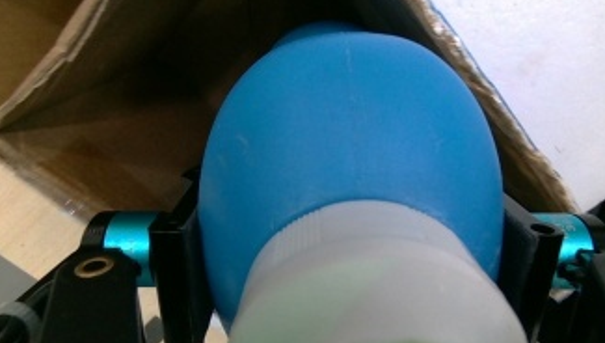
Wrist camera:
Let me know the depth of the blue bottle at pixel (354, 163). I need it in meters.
0.074 meters

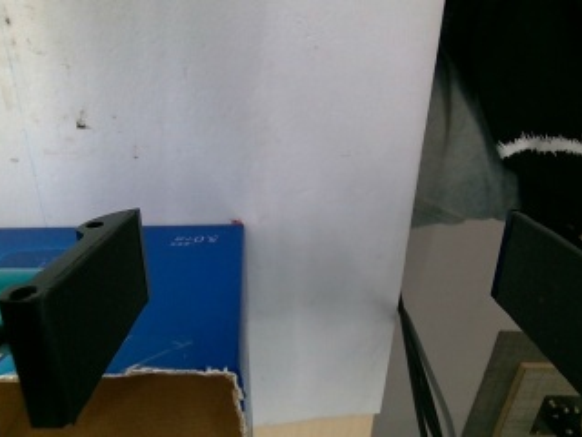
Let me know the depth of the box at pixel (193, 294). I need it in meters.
0.226 meters

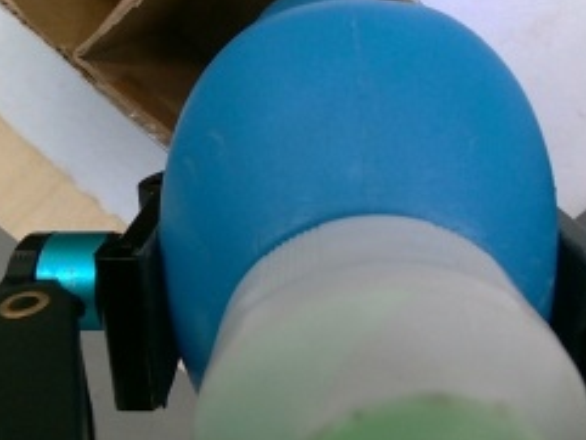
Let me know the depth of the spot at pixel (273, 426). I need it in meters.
0.053 meters

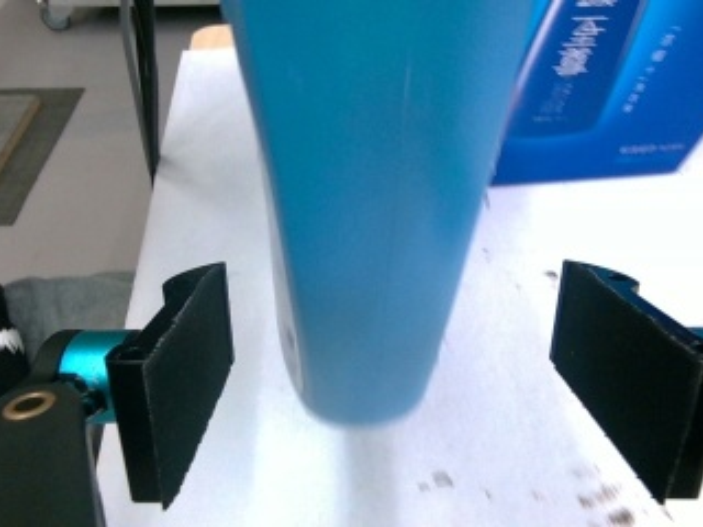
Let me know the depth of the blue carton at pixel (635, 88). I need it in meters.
0.286 meters

